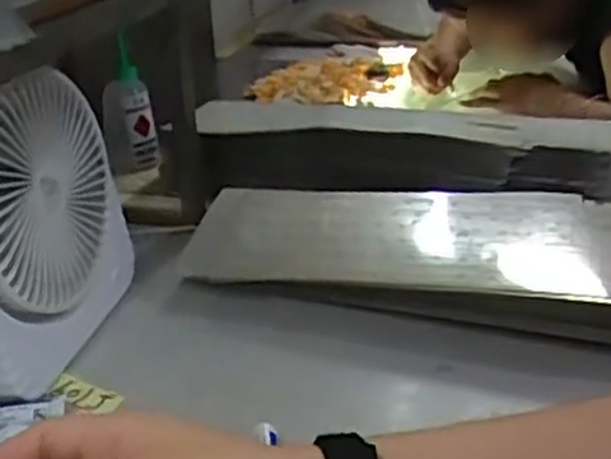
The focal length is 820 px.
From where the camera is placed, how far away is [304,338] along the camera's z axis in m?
0.613

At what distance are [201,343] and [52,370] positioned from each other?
0.116 m

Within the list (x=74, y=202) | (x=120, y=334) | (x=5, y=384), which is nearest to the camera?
(x=5, y=384)

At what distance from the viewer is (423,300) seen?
595mm

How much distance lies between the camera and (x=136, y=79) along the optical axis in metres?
0.930

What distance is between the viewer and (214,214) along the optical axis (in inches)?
28.24

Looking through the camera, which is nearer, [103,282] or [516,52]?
[103,282]

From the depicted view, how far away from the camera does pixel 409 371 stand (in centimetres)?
57.0

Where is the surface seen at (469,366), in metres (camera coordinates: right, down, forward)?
(0.110, 0.093, 0.558)

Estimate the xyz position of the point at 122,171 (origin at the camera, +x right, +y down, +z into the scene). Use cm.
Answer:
(-21.5, -6.8, 95.9)

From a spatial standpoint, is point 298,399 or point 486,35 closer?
point 298,399

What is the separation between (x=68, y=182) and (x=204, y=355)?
16.3cm

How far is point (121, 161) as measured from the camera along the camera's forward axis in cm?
95.1

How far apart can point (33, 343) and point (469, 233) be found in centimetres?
32.4

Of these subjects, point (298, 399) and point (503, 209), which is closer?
point (298, 399)

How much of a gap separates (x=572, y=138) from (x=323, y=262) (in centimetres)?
35.9

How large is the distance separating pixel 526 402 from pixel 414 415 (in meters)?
0.074

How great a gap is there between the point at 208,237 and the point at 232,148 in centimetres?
18.3

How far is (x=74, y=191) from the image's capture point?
0.583m

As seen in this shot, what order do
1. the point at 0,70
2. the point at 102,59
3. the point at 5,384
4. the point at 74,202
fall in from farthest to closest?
the point at 102,59
the point at 74,202
the point at 5,384
the point at 0,70

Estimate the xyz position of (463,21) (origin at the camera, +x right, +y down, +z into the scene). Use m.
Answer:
(0.249, -0.327, 1.298)

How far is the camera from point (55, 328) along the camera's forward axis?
56.3cm

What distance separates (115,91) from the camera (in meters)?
0.904
